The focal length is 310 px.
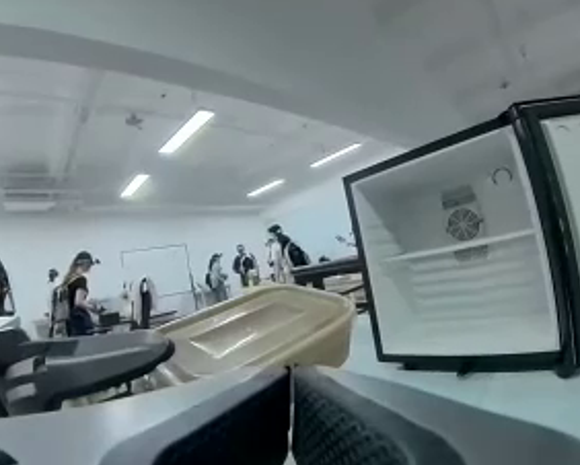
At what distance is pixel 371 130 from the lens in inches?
106.01

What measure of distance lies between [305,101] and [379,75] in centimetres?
114.1

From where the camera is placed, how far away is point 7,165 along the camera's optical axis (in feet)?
12.16

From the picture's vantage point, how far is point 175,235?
524.9cm

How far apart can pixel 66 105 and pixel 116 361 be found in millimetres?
4056

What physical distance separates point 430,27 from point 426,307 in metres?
3.40

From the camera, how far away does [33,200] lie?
4276 millimetres

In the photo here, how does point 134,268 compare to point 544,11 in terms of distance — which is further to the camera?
point 134,268

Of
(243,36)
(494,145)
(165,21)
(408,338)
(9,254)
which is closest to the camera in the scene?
(494,145)

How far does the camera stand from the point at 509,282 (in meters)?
0.65

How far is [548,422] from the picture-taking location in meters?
0.32

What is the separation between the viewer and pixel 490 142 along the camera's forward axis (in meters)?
0.53

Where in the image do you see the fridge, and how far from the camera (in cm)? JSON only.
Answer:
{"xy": [486, 229], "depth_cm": 68.2}

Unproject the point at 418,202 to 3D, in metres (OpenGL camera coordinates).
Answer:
(0.349, 0.078, -0.804)

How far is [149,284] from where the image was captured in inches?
101.39

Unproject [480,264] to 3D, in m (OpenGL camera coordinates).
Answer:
(0.469, -0.085, -0.699)

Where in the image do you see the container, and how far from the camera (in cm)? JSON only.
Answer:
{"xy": [241, 326], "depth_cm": 23.8}

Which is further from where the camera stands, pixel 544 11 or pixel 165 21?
pixel 544 11

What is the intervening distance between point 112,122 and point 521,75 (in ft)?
18.36
